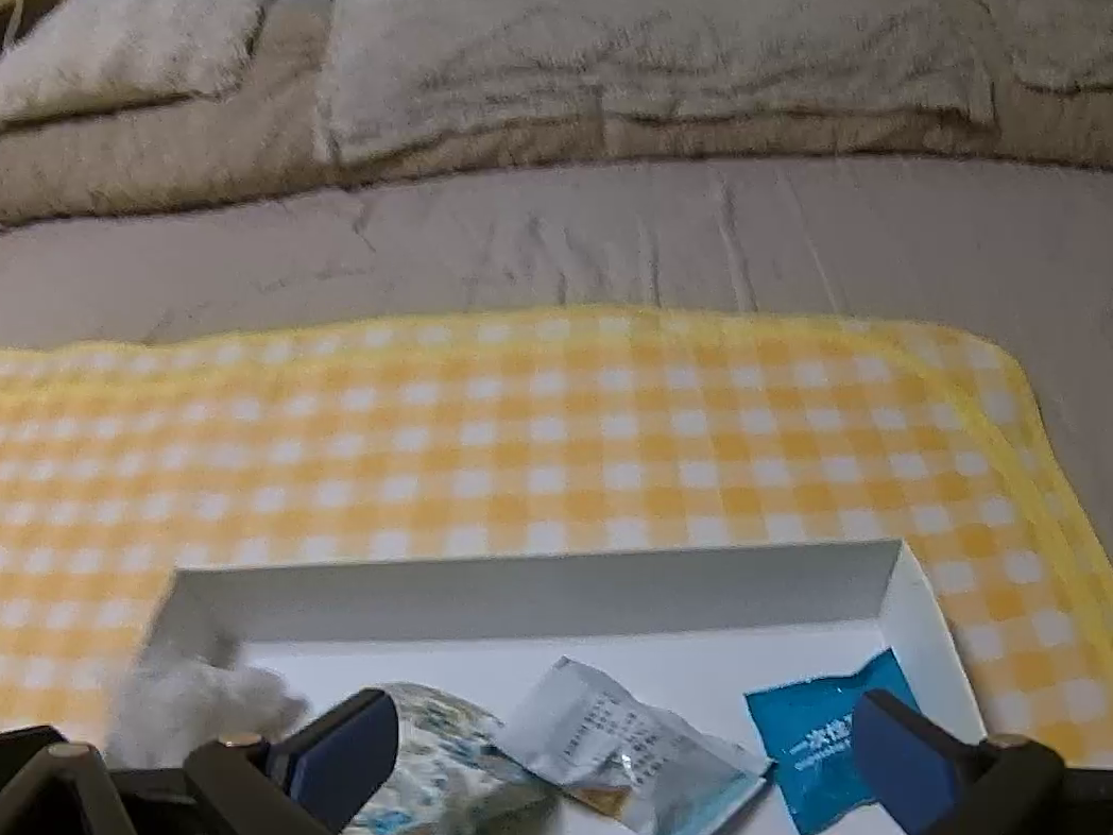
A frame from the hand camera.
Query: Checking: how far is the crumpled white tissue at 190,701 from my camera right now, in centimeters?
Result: About 25.5 cm.
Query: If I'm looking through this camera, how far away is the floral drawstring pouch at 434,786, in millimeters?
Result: About 245 mm.
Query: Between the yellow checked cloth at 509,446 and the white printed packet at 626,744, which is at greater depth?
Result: The yellow checked cloth.
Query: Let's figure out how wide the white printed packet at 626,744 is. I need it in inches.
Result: About 1.8 in.
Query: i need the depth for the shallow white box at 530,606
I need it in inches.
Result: About 13.0 in.
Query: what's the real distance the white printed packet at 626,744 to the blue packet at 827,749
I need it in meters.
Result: About 0.076 m.
